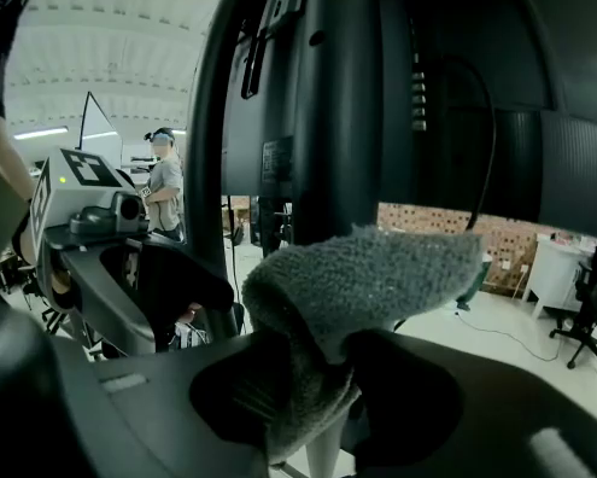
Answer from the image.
1. How far apart, point to point, are the spot at column 189, row 338 and the grey cloth at column 351, row 279? (in m)
0.642
2. Find the distance between the grey cloth at column 351, row 279 and the camera. (in m)
0.084
3. Tell me the distance between the camera and the spot at column 259, row 118. (in m)
0.255
4. Between the spot at column 297, row 284 and the spot at column 188, row 158, which is nearer the lens?
spot at column 297, row 284
5. Find the distance between the spot at column 397, row 101 and the camera. (in m)
0.129
6. How far back from the lens is the spot at column 476, row 296? (in m)
1.472
